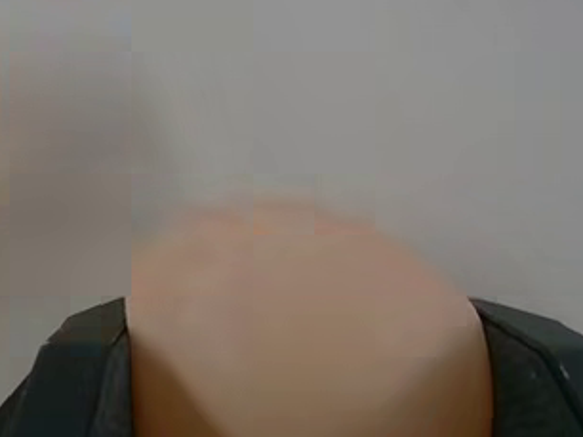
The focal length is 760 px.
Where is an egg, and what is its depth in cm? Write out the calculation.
Position in the image: (311, 369)
Edges: (132, 370), (488, 370)
Apparent span = 488 - 132 = 356 px
Physical span ~ 4.0 cm
Depth = focal length * physical span / apparent span = 760 * 4.0 / 356 = 8.5 cm
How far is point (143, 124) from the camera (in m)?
0.133
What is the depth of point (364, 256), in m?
0.090
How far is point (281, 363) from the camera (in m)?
0.080
